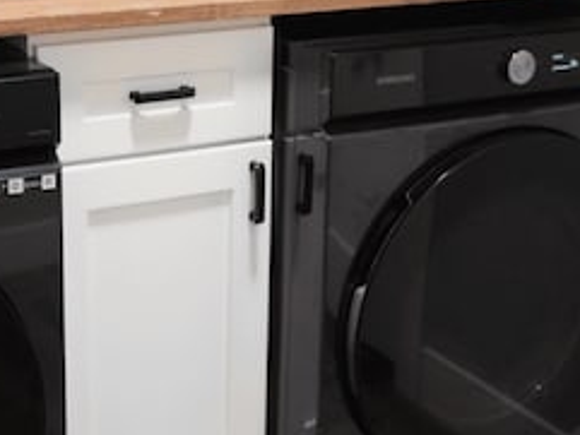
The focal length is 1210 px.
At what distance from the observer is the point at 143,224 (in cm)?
163

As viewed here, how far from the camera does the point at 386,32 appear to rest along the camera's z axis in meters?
1.73

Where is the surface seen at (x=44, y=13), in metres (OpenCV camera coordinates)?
(-0.29, -0.25, 1.42)

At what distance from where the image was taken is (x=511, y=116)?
70.8 inches

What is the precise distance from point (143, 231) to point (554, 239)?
664 mm

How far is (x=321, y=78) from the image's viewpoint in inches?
64.3

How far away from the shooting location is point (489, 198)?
180cm

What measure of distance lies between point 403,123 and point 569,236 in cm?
38

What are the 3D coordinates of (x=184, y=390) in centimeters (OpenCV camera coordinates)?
(-15, 25, 173)

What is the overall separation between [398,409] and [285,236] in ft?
1.06

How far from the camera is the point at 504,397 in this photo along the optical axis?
76.1 inches

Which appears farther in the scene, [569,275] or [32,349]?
[569,275]

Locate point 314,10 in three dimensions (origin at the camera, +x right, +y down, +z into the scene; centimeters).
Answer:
(3, -28, 162)

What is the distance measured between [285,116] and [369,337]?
13.4 inches

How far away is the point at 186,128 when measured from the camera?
5.32 feet

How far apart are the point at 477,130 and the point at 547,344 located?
1.33 feet

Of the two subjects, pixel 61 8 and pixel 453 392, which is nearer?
pixel 61 8

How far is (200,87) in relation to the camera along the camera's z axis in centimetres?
162

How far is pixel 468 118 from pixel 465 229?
0.54 ft

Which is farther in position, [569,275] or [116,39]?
[569,275]

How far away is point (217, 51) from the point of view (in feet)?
5.27
